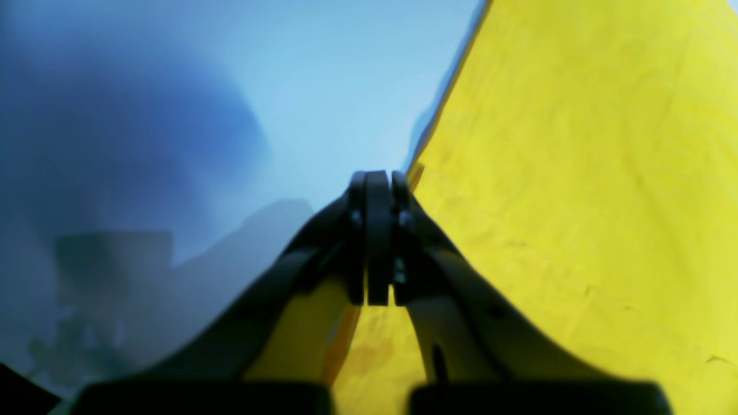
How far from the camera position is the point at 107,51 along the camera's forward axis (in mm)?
162

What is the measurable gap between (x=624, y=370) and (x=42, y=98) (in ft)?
1.215

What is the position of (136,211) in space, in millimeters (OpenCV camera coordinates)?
(-124, 0, 162)

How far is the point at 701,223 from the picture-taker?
8.31 inches

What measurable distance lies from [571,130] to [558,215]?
53 millimetres

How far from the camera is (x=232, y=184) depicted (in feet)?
0.548

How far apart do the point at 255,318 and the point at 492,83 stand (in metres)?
0.182

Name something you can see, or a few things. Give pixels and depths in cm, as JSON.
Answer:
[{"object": "t-shirt", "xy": [576, 201], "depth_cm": 19.3}]

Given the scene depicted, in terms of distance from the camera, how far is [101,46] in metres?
0.161

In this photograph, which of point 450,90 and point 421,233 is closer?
point 421,233

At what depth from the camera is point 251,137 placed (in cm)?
16.8

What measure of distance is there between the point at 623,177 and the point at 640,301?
8.1 cm

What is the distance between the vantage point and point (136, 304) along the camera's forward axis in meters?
0.162

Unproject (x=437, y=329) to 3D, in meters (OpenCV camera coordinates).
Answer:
(0.015, 0.030, 0.078)

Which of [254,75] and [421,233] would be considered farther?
[254,75]

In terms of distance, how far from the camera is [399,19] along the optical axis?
17.8 cm

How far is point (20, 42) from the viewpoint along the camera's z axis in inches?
6.19
